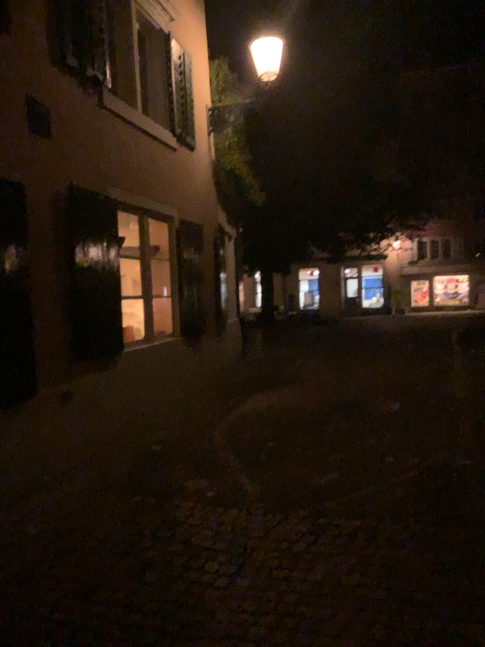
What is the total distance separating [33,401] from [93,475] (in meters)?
0.72

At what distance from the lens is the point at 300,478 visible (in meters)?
3.98

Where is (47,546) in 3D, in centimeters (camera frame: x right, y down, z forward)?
(-110, 131, 309)

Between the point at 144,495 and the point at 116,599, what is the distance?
1164 mm

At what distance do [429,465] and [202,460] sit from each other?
1.78m

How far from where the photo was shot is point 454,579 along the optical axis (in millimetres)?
2547

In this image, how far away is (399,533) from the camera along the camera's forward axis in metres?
3.03

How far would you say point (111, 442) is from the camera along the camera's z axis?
4730mm

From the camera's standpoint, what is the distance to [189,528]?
3.23 metres

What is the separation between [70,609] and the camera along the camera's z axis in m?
2.52

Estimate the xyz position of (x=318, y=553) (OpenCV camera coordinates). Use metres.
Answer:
(0.41, 1.26, 2.89)

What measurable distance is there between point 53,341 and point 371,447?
2.74 meters

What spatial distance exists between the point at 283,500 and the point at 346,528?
1.86 feet

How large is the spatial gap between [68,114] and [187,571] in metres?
3.70

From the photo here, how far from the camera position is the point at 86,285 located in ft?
15.4

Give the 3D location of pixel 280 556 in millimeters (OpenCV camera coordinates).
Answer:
(209, 1284, 2904)

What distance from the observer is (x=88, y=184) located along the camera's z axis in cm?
485

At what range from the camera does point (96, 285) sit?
4840mm
